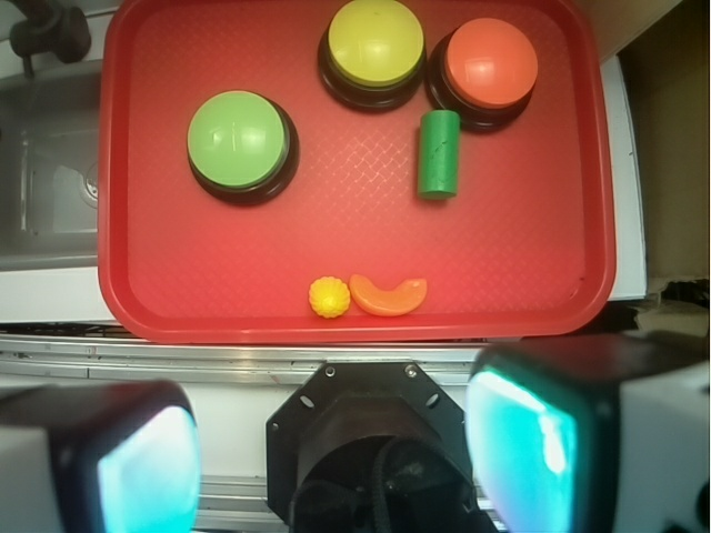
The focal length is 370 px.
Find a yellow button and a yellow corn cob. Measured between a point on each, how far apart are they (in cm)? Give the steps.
Yellow button: at (377, 42), depth ≈ 26.0 cm
Yellow corn cob: at (330, 298), depth ≈ 25.7 cm
Difference across the image ≈ 18.9 cm
Depth difference = 26.0 - 25.7 = 0.3 cm
Distance = sqrt(difference across the image^2 + depth difference^2) = sqrt(18.9^2 + 0.3^2) = 18.9 cm
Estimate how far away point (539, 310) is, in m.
0.29
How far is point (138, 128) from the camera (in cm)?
28.9
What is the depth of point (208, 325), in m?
0.28
